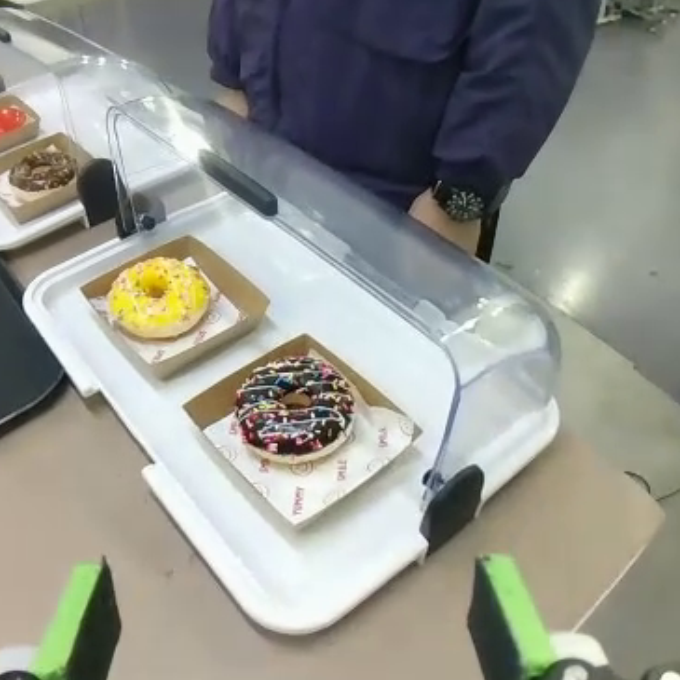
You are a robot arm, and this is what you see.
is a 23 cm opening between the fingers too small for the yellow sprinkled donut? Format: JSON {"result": false}
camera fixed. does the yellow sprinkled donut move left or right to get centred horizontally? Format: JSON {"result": "right"}
